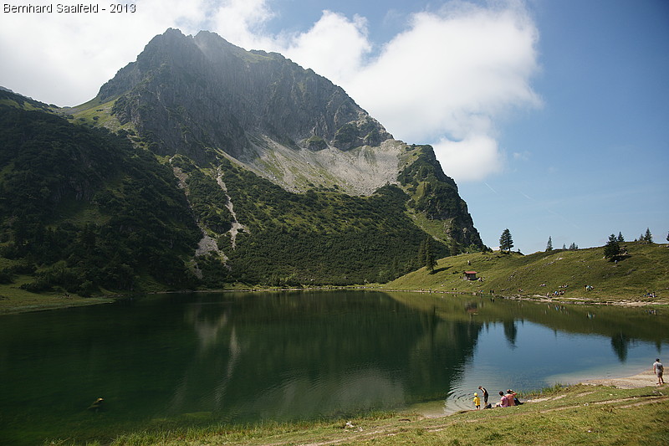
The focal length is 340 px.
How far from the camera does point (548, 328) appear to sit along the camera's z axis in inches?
2351

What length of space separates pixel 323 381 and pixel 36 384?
29.2 metres

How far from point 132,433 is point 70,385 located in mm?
16249

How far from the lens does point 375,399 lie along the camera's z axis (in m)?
30.8

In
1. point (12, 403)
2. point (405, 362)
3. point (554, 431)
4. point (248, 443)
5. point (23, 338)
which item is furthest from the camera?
point (23, 338)

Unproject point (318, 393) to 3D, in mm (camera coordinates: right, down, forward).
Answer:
(-1575, 16478, 32406)

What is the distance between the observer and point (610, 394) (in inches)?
925

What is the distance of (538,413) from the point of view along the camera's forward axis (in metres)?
19.7

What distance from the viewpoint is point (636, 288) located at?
79.1 meters

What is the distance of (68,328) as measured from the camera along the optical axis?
6234 centimetres

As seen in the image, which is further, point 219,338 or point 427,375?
point 219,338

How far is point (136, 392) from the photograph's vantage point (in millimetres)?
32562

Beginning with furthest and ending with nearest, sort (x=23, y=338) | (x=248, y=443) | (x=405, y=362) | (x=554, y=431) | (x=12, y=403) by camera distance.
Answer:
(x=23, y=338) > (x=405, y=362) > (x=12, y=403) > (x=248, y=443) > (x=554, y=431)

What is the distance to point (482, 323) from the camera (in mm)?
65812

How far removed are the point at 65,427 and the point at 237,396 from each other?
12908 mm

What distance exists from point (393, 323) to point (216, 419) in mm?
47044

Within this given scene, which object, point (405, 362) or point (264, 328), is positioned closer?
point (405, 362)

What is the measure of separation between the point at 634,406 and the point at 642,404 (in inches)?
22.8

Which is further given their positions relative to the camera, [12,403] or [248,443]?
[12,403]

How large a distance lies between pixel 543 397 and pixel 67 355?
5627 cm

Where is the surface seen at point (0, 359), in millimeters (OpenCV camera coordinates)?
(-42196, 17217, 42375)

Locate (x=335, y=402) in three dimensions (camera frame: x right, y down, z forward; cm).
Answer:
(11, 1618, 3019)

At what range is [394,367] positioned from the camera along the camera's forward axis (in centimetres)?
4016
